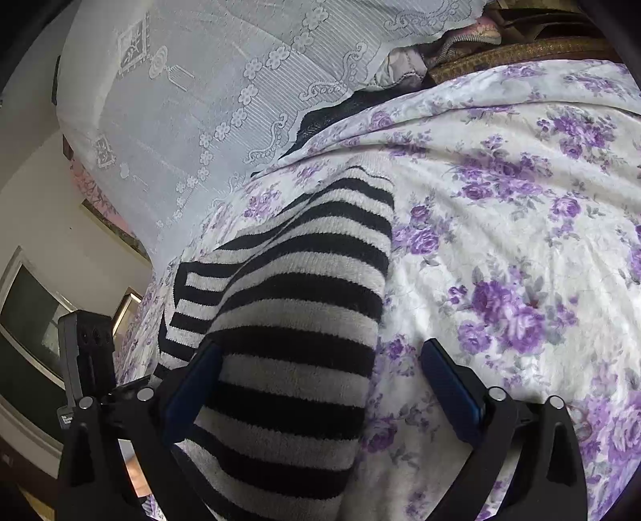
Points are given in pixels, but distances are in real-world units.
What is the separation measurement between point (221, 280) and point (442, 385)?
0.20m

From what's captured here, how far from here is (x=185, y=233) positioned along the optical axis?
0.75 m

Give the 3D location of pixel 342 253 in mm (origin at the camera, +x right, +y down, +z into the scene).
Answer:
(10, -9, 123)

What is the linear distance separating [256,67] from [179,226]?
1.948 ft

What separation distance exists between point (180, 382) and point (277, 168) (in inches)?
15.97

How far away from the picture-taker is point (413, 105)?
0.18 m

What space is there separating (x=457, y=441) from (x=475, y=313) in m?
0.05

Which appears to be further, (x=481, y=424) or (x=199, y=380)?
(x=199, y=380)

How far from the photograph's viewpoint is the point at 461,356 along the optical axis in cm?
8.4

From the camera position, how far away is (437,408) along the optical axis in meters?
0.08

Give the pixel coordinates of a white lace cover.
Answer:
[208, 88]

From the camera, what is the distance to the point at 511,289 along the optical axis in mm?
82

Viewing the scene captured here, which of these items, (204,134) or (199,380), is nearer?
(199,380)

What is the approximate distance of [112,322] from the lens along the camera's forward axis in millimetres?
1136

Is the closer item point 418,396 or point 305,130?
point 418,396

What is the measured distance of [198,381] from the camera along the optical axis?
3.32 inches

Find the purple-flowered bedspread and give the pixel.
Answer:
[513, 225]

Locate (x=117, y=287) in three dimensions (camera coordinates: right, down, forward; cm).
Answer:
(-139.1, 10.5, 124.6)

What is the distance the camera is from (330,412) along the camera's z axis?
0.09 metres
